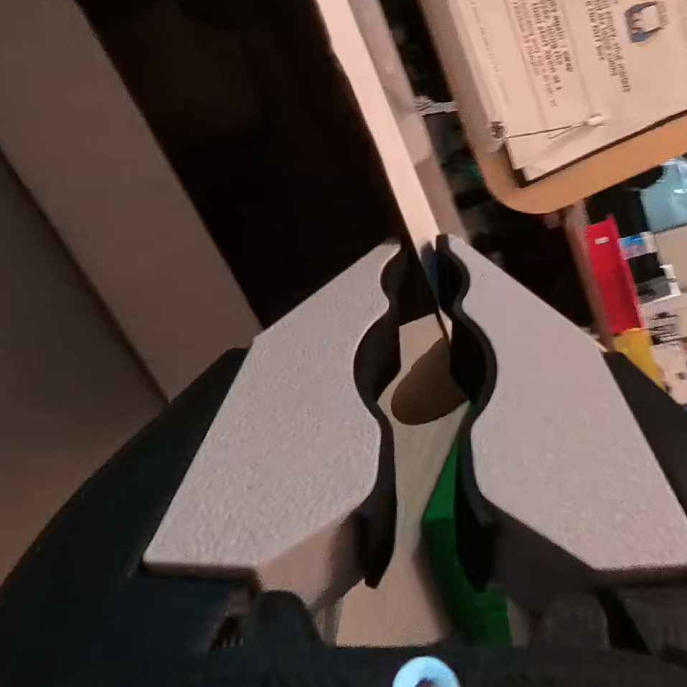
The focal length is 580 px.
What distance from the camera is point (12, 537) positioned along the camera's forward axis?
0.551 ft

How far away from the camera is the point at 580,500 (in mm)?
69

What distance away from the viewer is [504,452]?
7.6 cm

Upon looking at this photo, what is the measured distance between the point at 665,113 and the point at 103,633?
1.586 ft

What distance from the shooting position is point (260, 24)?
15.2cm

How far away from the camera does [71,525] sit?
0.075 m

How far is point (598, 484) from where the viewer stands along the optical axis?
70 mm

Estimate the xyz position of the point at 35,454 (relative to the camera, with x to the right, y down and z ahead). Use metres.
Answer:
(-0.082, 0.029, 0.177)

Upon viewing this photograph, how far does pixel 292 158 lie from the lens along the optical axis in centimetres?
16.8

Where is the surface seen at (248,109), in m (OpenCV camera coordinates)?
(-0.025, -0.067, 0.164)

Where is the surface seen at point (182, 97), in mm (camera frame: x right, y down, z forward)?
(-44, -70, 167)

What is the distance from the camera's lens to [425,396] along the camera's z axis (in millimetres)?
141

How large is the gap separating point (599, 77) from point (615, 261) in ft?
5.019

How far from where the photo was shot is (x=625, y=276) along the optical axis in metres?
1.724
